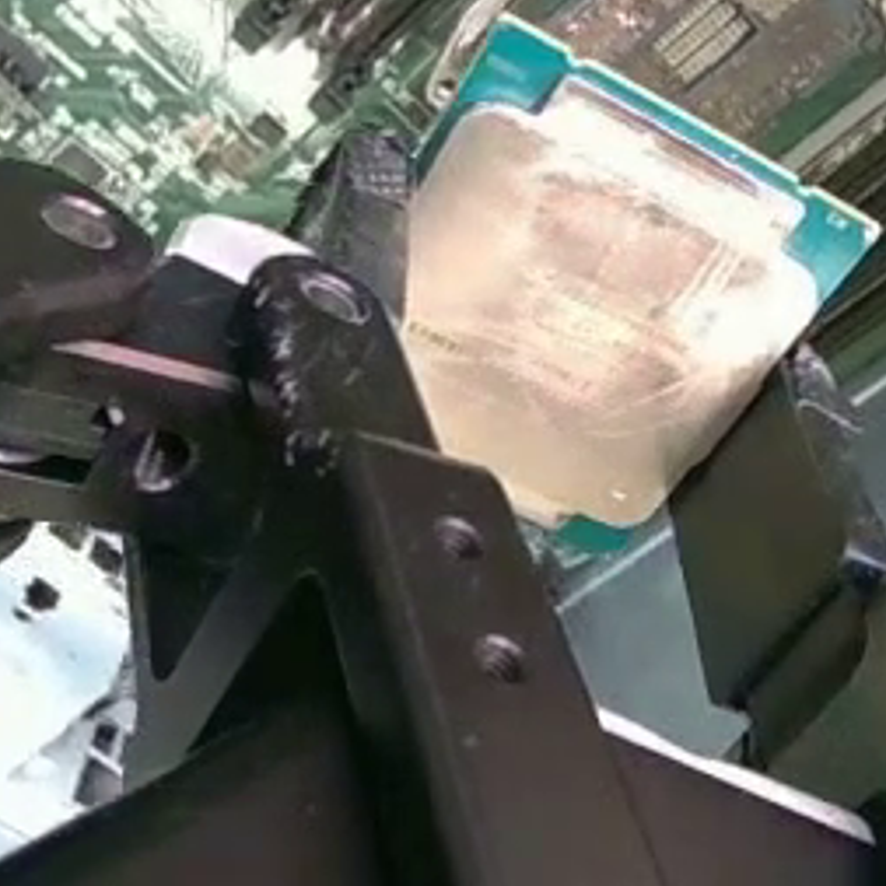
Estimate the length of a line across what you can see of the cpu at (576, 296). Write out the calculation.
Actual size ≈ 4.1 cm
Opposite edges: (416, 203), (752, 398)
Size in the image = √((752 - 416)² + (398 - 203)²) = 388 px
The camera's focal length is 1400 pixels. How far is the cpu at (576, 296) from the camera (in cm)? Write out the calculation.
Depth = focal length × actual size / size in the image = 1400 × 4.1 / 388 = 14.8 cm
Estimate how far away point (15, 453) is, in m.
0.101
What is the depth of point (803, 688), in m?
0.122
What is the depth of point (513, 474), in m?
0.155
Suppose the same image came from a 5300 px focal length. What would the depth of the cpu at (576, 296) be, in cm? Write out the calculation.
Depth = focal length × actual size / size in the image = 5300 × 4.1 / 388 = 56.0 cm
